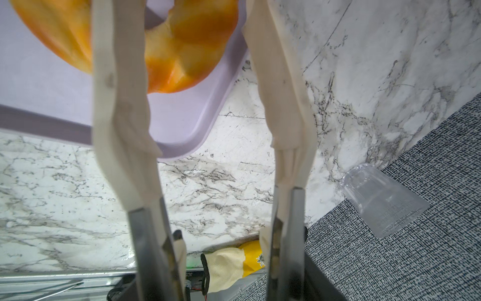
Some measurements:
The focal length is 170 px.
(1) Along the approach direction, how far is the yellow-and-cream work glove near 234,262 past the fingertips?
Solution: To be level with the yellow-and-cream work glove near 234,262, the gripper must still advance 12.2 cm.
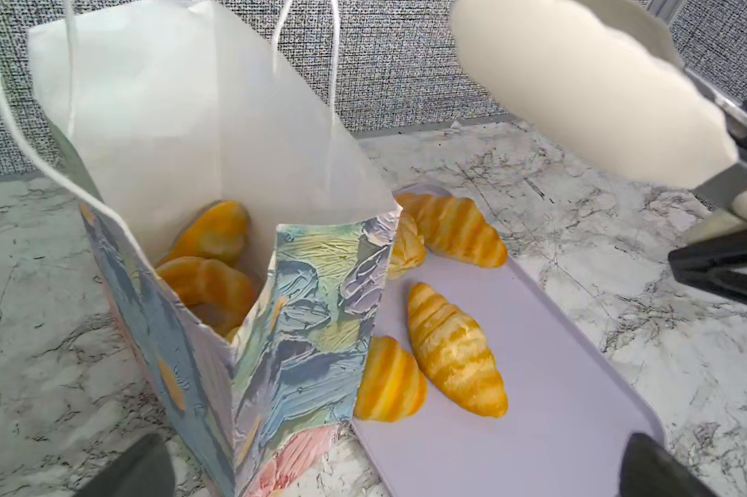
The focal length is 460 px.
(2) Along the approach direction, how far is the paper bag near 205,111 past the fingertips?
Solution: To be level with the paper bag near 205,111, the gripper must still advance 28.6 cm.
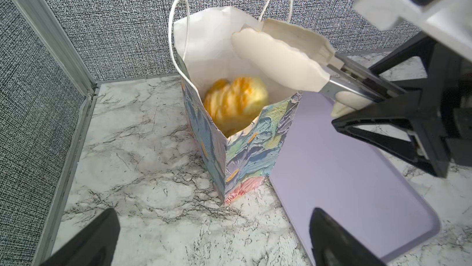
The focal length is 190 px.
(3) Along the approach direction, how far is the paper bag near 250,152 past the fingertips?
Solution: To be level with the paper bag near 250,152, the gripper must still advance 16.4 cm.
